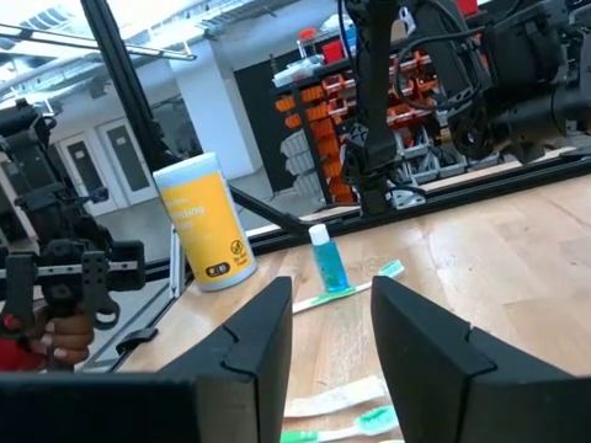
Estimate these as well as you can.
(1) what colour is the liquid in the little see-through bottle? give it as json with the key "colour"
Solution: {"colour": "blue"}
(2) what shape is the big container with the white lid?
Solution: it's a tall cylinder.
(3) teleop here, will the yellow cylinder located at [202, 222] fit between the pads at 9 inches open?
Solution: yes
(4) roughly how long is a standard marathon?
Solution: a marathon is about 42.2 kilometres, or 26.2 miles, long.
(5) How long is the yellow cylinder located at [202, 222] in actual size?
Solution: 8.4 inches
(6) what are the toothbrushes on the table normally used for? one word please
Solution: brushing
